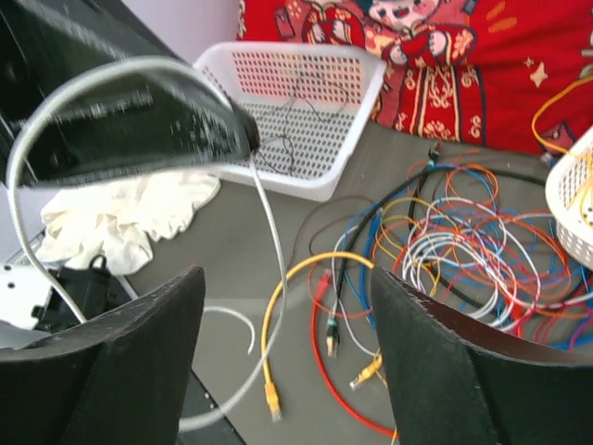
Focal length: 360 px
For point (322, 79) versus point (38, 299), the deeper object is point (322, 79).
For point (163, 149) versus the plug @ (273, 399), the deeper object is the plug @ (273, 399).
For point (63, 428) versus point (242, 189), the deeper object is point (242, 189).
Point (85, 397) sits 6.3 cm from the camera.
